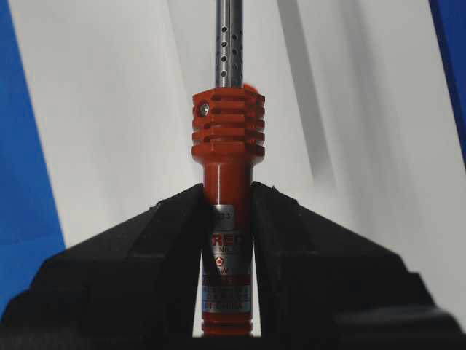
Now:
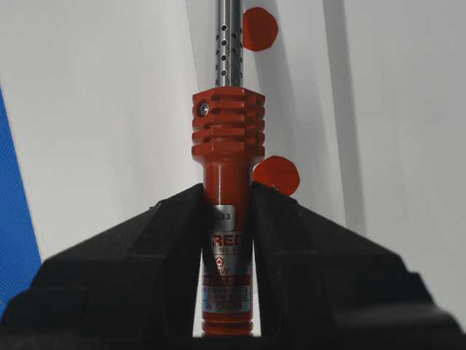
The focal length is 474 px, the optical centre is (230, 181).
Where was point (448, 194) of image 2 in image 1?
[396, 116]
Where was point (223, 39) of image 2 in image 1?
moved
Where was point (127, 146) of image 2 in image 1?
[121, 93]
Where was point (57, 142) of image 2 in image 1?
[65, 93]
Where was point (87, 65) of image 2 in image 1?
[87, 29]
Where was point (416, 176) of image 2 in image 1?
[366, 102]
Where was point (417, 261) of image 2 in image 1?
[376, 176]
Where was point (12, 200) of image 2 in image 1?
[29, 147]
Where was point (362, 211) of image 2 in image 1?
[323, 135]
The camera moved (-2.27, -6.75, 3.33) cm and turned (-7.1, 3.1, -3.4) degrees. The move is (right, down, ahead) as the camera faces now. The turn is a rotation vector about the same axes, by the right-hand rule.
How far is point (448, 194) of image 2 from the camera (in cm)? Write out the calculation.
Same point in image 1: (396, 116)
Lens distortion: small
Without the rotation = (396, 116) rotated by (7.1, -3.1, 3.4) degrees = (377, 66)
Parallax in y = 66 - 194 = -128 px
Pixels from centre = 66 - 181 = -115 px
Depth = (focal length * move down - pixels from centre * move ahead) / parallax = (474 * (-6.75) - (-115) * 3.33) / (-128) = (-3199.5 - (-382.95)) / (-128) = -2816.55 / (-128) = 22.0 cm
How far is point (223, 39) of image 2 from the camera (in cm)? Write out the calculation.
Same point in image 1: it moved, so can't triangulate
Depth ~ 15.6 cm
